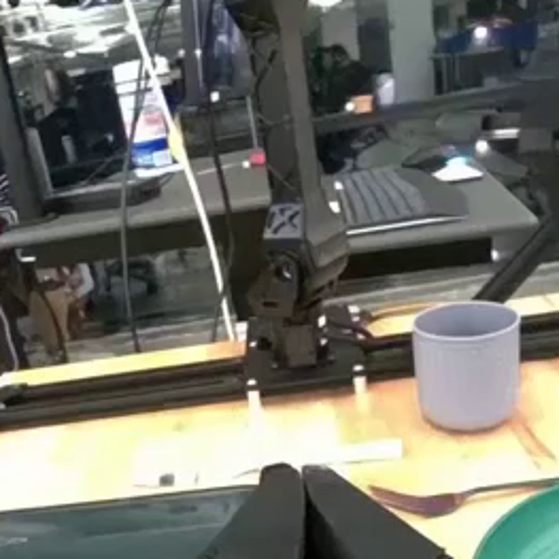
To spot the cup near the beginning of an edge-to-edge sweep of the photo, should the sweep begin at the right or left edge?
A. right
B. left
Answer: A
Would the horizontal pixel coordinate of the centre be smaller than that of the cup?
A. no
B. yes
Answer: B
